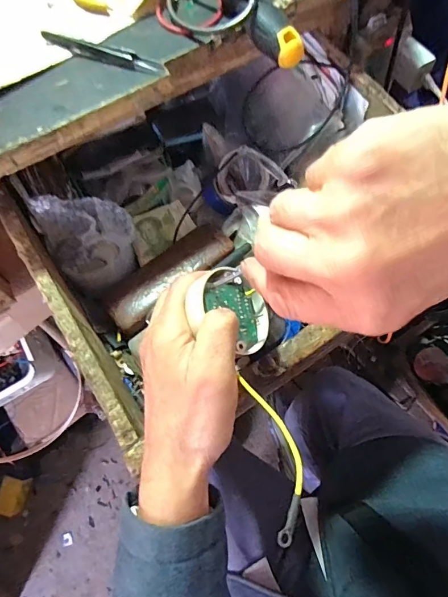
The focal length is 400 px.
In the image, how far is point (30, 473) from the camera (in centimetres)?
93.6

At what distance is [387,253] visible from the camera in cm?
15.2

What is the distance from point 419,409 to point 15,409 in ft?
2.922

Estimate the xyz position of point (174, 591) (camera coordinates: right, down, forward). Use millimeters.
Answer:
(-28, 167, 227)

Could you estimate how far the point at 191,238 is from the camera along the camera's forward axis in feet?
1.479

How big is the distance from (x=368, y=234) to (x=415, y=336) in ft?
2.528

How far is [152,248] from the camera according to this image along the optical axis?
44.4 cm

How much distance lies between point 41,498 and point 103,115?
3.082ft

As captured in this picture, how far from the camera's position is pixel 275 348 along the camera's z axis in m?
0.315

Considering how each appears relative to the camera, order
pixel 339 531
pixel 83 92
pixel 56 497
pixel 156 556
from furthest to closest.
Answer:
pixel 56 497
pixel 339 531
pixel 83 92
pixel 156 556

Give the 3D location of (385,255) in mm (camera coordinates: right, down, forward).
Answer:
(62, -17, 152)

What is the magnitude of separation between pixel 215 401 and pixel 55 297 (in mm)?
189

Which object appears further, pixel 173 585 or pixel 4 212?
pixel 4 212

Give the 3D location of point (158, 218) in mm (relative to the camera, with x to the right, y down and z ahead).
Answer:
(-76, -93, 462)

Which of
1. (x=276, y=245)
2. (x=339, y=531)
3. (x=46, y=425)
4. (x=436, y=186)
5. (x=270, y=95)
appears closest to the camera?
(x=436, y=186)

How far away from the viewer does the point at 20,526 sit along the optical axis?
90.7cm

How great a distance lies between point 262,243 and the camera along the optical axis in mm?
192

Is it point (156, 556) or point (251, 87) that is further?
point (251, 87)

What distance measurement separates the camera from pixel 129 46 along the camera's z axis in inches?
12.76

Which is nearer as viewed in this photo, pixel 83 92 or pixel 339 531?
pixel 83 92

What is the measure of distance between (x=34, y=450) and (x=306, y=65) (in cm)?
83.4

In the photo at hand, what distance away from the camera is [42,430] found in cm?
82.9

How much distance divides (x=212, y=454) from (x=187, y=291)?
10.5 cm
